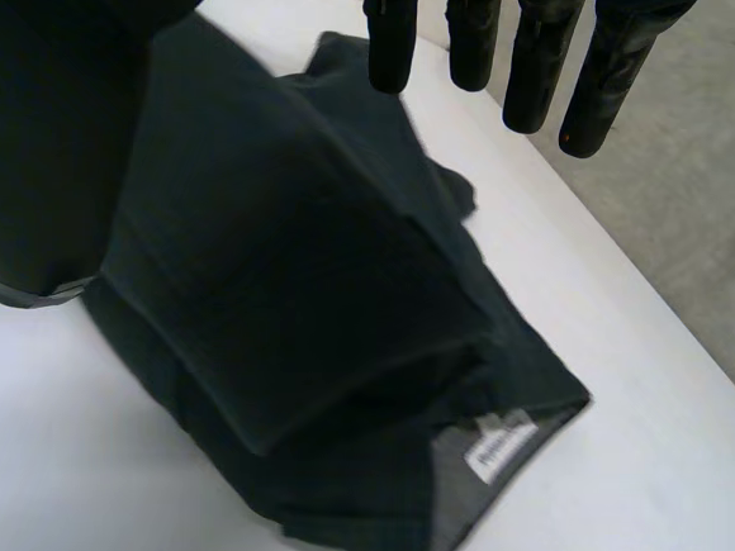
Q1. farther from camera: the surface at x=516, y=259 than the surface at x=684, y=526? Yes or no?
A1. yes

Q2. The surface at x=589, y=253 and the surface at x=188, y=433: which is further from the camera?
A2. the surface at x=589, y=253

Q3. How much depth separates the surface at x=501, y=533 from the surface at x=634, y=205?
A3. ~443 mm

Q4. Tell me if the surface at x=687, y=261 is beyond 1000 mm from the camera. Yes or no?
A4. no

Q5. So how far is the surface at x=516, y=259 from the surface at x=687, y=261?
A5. ~325 mm

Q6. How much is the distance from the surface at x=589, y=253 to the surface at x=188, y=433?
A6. ~529 mm

